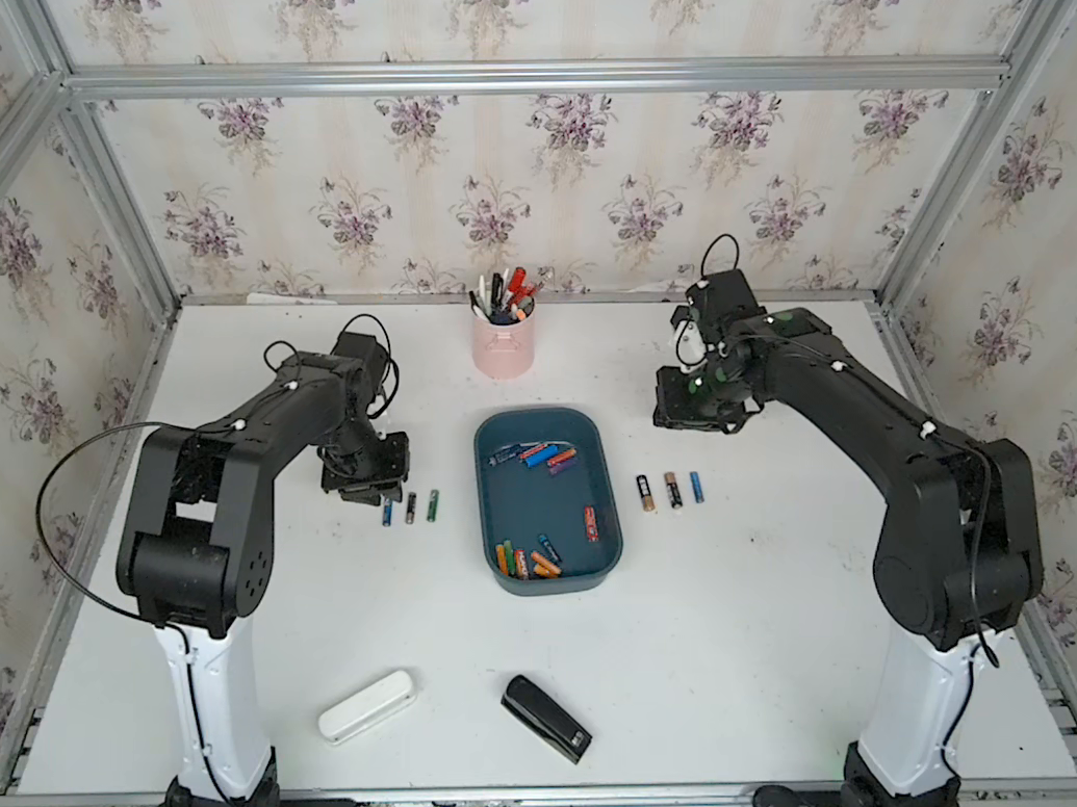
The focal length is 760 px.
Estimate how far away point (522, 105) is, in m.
1.027
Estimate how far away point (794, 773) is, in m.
0.801
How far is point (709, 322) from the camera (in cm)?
78.3
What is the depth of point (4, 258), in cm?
88.2
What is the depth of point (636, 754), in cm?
80.9
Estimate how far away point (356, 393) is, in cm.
75.9
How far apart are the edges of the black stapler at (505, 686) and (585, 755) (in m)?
0.105
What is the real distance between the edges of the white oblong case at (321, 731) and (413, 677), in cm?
10.7
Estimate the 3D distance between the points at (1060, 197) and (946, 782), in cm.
70.2
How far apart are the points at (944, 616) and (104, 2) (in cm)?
105.4
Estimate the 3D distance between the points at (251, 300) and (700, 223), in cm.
73.0
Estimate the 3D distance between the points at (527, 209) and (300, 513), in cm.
55.1
